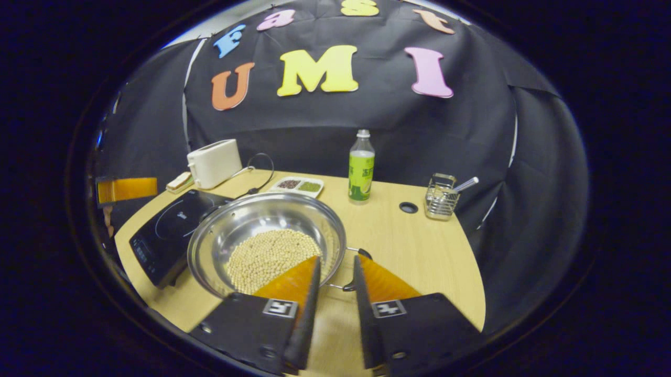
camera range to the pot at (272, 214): 0.33 metres
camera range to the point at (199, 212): 0.31 metres
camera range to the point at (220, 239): 0.26 metres
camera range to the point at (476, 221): 0.66 metres
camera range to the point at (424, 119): 0.53 metres
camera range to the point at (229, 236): 0.28 metres
